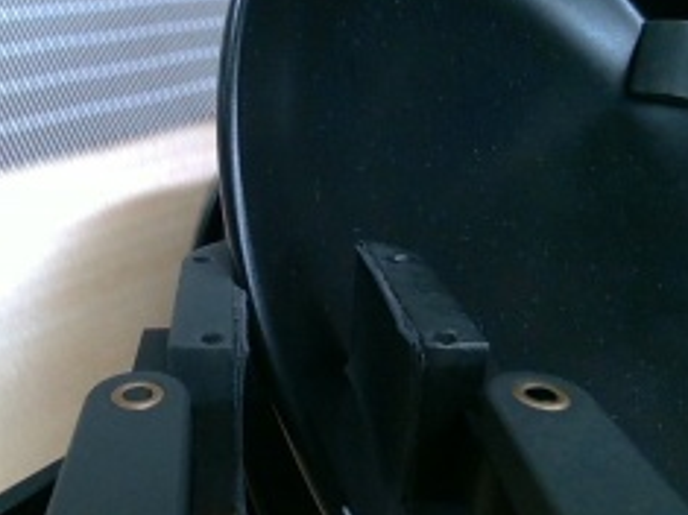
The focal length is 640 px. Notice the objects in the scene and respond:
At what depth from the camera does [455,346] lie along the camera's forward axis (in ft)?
0.254

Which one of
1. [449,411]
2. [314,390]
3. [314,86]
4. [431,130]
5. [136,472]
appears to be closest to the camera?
[136,472]

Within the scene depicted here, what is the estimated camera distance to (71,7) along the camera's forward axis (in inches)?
7.96

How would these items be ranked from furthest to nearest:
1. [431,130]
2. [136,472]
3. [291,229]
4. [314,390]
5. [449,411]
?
1. [431,130]
2. [291,229]
3. [314,390]
4. [449,411]
5. [136,472]

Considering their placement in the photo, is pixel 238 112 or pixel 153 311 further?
pixel 153 311

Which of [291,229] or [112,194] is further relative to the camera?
[112,194]

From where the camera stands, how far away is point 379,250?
0.349 feet

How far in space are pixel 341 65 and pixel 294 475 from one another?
0.108 m

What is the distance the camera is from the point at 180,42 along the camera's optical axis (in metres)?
0.226

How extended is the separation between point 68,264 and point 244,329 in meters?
0.104

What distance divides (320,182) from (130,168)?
0.269 feet

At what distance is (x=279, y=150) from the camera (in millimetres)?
131

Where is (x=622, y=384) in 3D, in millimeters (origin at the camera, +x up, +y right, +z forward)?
(-35, 75, 188)

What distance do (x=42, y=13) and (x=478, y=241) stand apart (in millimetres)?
154

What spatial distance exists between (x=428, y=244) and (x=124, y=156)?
0.321 feet

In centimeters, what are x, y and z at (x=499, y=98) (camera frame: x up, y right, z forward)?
(4.7, 4.5, 19.8)

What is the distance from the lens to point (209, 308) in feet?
0.277

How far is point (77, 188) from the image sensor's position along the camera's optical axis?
17.9cm

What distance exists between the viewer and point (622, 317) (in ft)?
0.647

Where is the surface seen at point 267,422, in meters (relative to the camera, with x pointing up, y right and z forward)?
(-0.024, -0.011, 0.091)

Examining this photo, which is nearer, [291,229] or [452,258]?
[291,229]

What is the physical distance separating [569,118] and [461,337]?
15.3cm

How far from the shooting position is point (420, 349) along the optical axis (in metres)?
0.078
